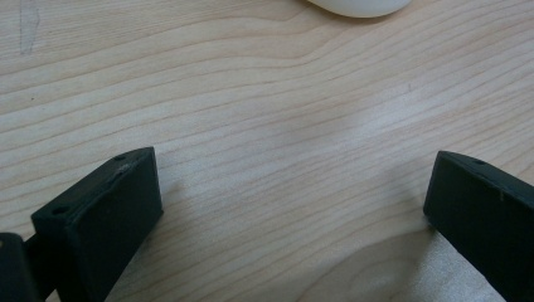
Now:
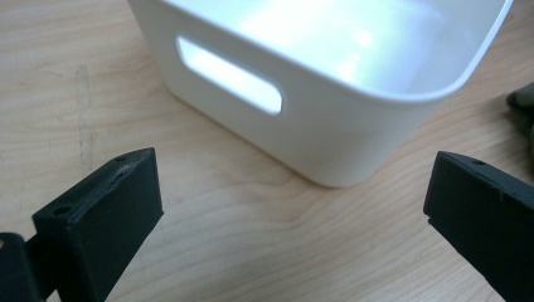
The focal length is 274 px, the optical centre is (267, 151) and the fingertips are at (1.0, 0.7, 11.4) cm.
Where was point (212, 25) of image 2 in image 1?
out of view
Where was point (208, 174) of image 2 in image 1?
[186, 7]
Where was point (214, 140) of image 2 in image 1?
out of view
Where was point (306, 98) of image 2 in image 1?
out of view
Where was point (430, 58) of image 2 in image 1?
out of view
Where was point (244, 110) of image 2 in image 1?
out of view
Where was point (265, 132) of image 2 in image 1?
out of view
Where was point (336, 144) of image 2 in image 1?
out of view
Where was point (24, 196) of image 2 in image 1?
out of view
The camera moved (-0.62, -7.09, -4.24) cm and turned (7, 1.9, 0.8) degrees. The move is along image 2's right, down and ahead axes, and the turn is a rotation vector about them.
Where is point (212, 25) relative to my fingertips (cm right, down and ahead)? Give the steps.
Same point in image 1: out of view, so can't triangulate
Depth by eye ≈ 12.1 cm
Right of the camera = (x - centre x) · depth / focal length = (212 - 267) · 12.1 / 274 = -2.4 cm
Down from the camera = (y - centre y) · depth / focal length = (25 - 151) · 12.1 / 274 = -5.6 cm
Offset = (right, down, depth) - fingertips = (-2.4, -5.6, 12.1) - (1.0, 0.7, 11.4) = (-3.4, -6.3, 0.7) cm
Between the fingers? no
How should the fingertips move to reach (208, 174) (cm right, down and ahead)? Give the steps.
Same point in image 1: (186, 7)
Lens distortion: small
Without the rotation = (186, 7) rotated by (-7, -1.9, -0.8) degrees = (179, 47)
Parallax in y = 47 - 174 = -127 px
Pixels from centre = 47 - 151 = -104 px
Depth = (focal length · move down - pixels from centre · move ahead) / parallax = (274 · (-7.09) - (-104) · (-4.24)) / (-127) = (-1942.66 - 440.96) / (-127) = -2383.62 / (-127) = 18.8 cm
Right of the camera = (x - centre x) · depth / focal length = (208 - 267) · 18.8 / 274 = -4.0 cm
Down from the camera = (y - centre y) · depth / focal length = (174 - 151) · 18.8 / 274 = 1.6 cm
Offset = (right, down, depth) - fingertips = (-4.0, 1.6, 18.8) - (1.0, 0.7, 11.4) = (-5.0, 0.9, 7.4) cm
Between the fingers? no
